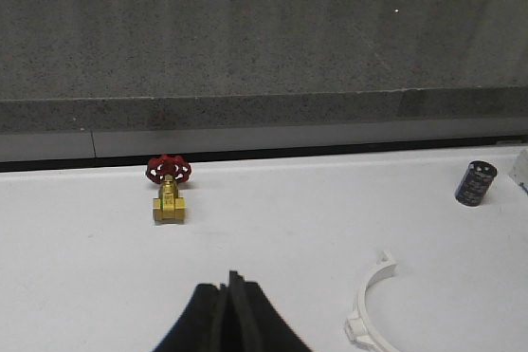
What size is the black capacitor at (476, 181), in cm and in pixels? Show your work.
True span ≈ 5.1 cm
Edges: (465, 204), (486, 162)
Apparent span = √((486 - 465)² + (204 - 162)²) = 47 px
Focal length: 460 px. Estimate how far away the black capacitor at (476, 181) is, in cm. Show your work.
Depth = focal length · true span / apparent span = 460 · 5.1 / 47 = 49.9 cm
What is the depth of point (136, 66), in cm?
56.8
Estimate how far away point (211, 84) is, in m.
0.543
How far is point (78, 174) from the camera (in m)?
0.563
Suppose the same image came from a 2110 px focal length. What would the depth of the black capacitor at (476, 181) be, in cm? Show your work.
Depth = focal length · true span / apparent span = 2110 · 5.1 / 47 = 229.0 cm
